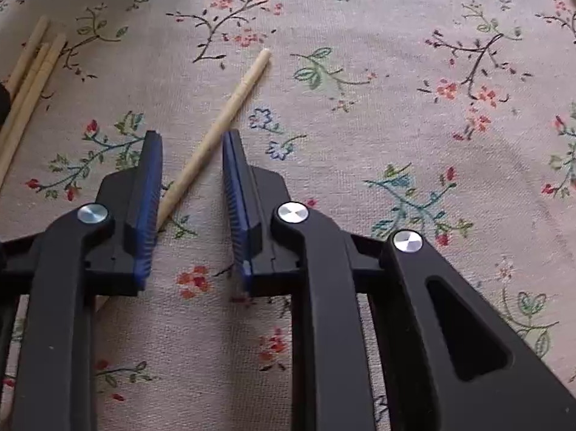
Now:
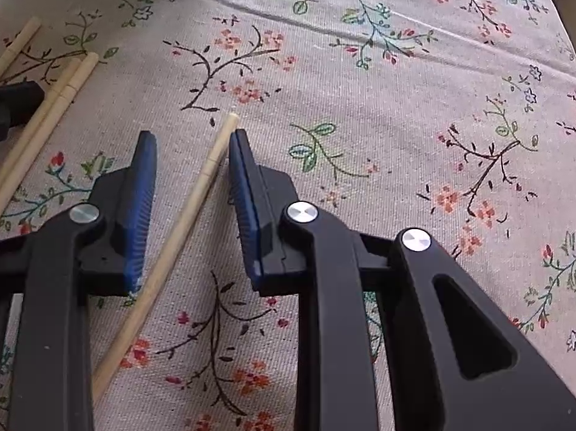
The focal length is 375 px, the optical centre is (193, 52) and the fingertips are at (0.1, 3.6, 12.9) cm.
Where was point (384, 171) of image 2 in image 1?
[382, 76]
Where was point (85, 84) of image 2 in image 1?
[104, 61]
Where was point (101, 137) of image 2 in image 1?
[127, 100]
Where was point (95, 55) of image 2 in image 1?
[108, 37]
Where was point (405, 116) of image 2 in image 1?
[391, 30]
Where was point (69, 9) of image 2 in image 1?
[77, 7]
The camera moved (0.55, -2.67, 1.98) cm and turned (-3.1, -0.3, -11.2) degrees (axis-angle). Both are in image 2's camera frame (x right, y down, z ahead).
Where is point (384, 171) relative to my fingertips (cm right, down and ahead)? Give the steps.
Same point in image 1: (382, 76)
Lens distortion: too large to triangulate
Estimated depth ≈ 12.0 cm
Right of the camera ≈ 7.0 cm
Down from the camera ≈ 4.4 cm
Offset = (right, down, depth) − fingertips = (7.0, 4.4, 12.0) − (0.1, 3.6, 12.9) = (6.9, 0.8, -0.9) cm
Between the fingers? no
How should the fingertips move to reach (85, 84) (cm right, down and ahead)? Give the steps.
Same point in image 1: (104, 61)
Lens distortion: small
With the camera's turn undone = (104, 61) rotated by (3.1, 0.3, 11.2) degrees = (108, 24)
Disparity in y = 24 − 84 = -60 px
Pixels from centre = 24 − 52 = -28 px
Depth = (focal length × move down − pixels from centre × move ahead) / disparity = (375 × (-2.67) − (-28) × 1.98) / (-60) = (-1001.25 − (-55.44)) / (-60) = -945.81 / (-60) = 15.8 cm
Right of the camera ≈ -4.7 cm
Down from the camera ≈ 1.4 cm
Offset = (right, down, depth) − fingertips = (-4.7, 1.4, 15.8) − (0.1, 3.6, 12.9) = (-4.8, -2.2, 2.9) cm
Between the fingers? no
